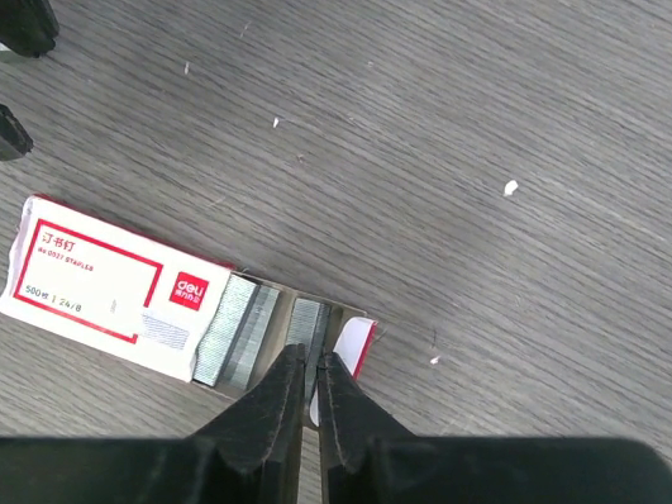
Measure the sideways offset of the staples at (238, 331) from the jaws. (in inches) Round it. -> left by 1 in
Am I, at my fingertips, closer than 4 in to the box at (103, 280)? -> yes
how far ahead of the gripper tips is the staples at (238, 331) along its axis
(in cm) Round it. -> about 1 cm
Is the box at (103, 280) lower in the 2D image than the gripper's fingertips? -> no
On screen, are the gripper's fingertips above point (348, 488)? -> yes
